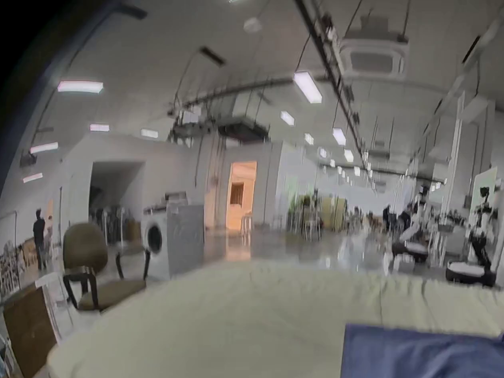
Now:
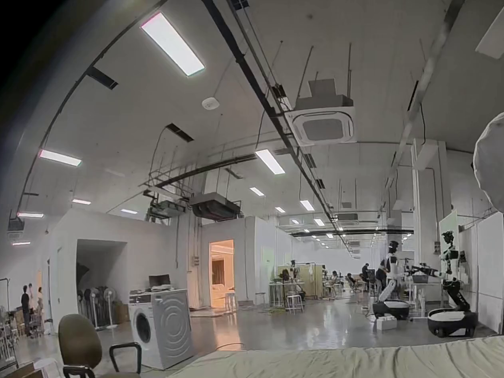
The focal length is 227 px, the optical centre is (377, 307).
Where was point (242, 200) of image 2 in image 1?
[271, 124]
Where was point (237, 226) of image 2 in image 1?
[262, 150]
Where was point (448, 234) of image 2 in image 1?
[484, 189]
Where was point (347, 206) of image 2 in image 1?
[380, 145]
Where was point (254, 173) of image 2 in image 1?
[287, 100]
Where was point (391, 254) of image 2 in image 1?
[421, 197]
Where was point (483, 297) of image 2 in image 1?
out of view
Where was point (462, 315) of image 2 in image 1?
[482, 271]
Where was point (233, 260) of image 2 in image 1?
[254, 183]
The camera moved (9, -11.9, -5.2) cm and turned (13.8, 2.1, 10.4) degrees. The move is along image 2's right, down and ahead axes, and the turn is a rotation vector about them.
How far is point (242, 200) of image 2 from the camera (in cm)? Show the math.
In image 1: (271, 124)
Lens distortion: too large to triangulate
Estimated depth: about 631.5 cm
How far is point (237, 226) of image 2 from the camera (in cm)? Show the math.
In image 1: (262, 150)
Lens distortion: too large to triangulate
Estimated depth: about 626.8 cm
